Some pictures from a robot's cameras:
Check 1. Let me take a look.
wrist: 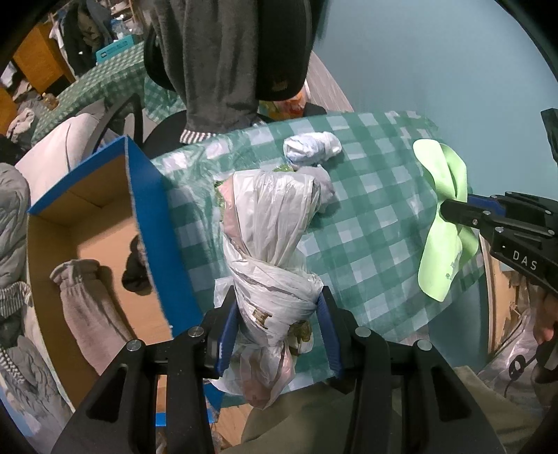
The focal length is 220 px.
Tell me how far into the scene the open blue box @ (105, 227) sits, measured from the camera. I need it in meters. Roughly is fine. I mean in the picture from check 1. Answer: About 0.26 metres.
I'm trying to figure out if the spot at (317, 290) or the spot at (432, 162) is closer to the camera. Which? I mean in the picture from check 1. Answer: The spot at (317, 290).
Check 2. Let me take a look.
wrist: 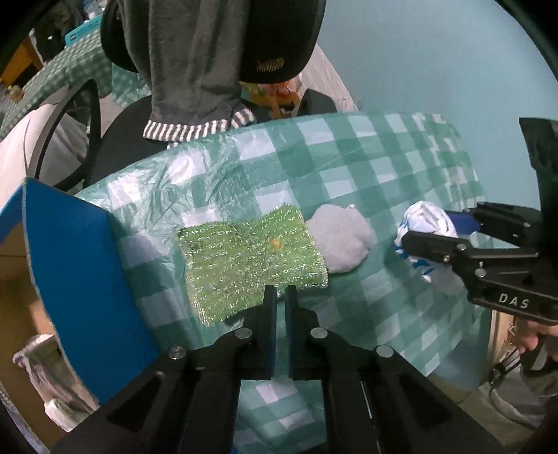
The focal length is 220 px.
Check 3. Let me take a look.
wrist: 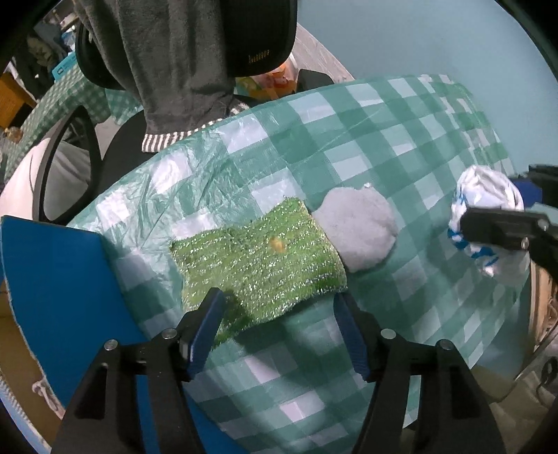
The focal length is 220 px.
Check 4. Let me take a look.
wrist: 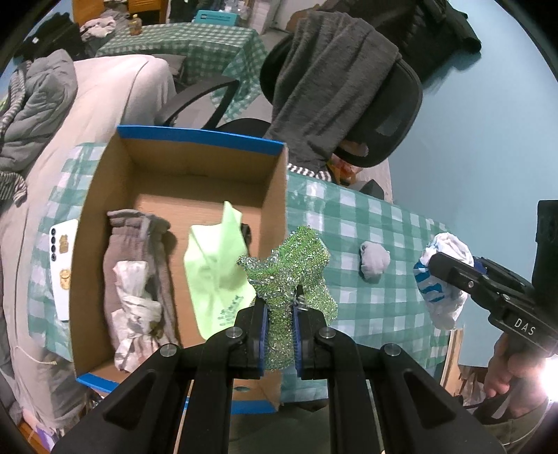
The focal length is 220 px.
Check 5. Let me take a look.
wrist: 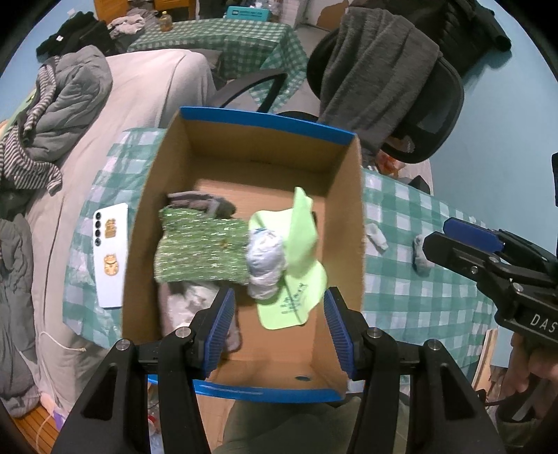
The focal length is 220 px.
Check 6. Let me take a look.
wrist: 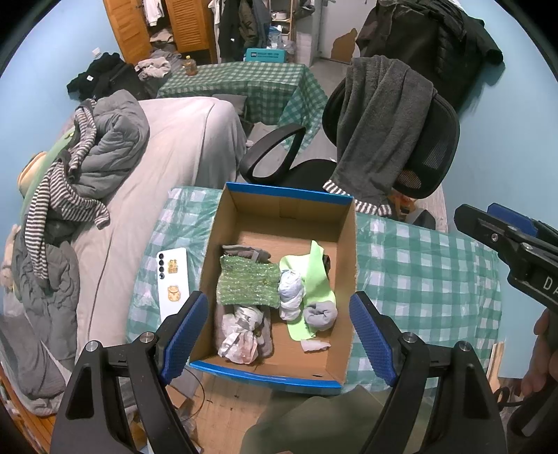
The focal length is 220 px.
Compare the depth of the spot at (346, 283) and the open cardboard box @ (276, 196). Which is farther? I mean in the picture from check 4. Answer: The spot at (346, 283).
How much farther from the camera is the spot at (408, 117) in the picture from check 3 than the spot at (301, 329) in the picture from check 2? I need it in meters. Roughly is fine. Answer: 0.09 metres.
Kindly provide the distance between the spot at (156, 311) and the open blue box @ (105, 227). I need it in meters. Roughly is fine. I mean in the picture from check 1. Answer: About 0.16 metres.
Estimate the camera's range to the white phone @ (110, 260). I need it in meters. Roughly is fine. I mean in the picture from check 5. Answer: About 0.25 metres.
